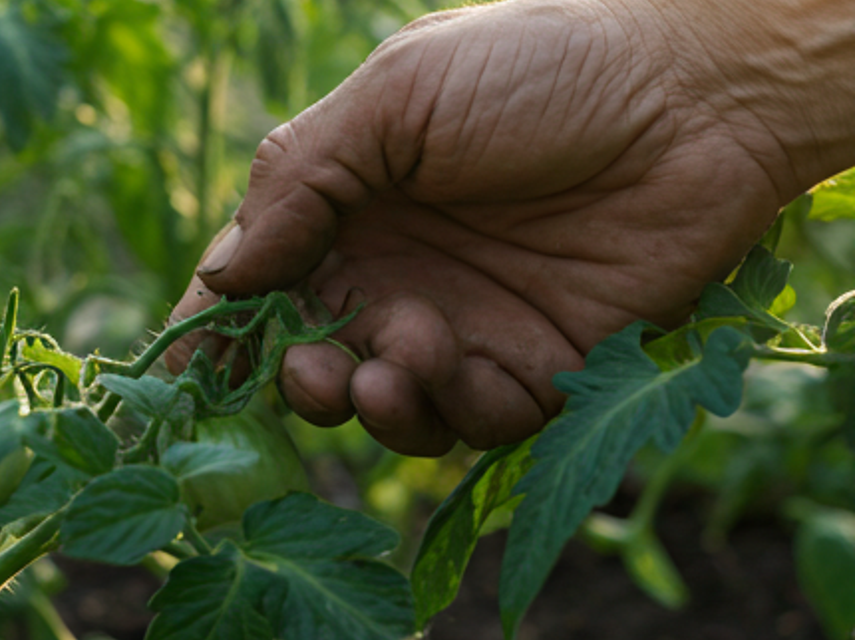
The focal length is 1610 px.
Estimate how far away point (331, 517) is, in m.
0.363
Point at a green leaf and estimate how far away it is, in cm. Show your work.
Pixel: (605, 444)
Opposite edges: (502, 615), (728, 328)
Span in pixels = √((728 - 502)² + (615 - 328)²) = 365 px
Real span ≈ 8.0 cm
Depth = focal length × real span / span in pixels = 1610 × 8.0 / 365 = 35.3 cm
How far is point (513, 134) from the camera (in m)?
0.469
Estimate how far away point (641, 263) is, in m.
0.488
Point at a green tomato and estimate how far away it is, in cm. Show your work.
Pixel: (251, 476)
Opposite edges: (197, 525), (281, 422)
Span in pixels = √((281 - 197)² + (525 - 422)²) = 133 px
Real span ≈ 3.4 cm
Depth = focal length × real span / span in pixels = 1610 × 3.4 / 133 = 41.2 cm
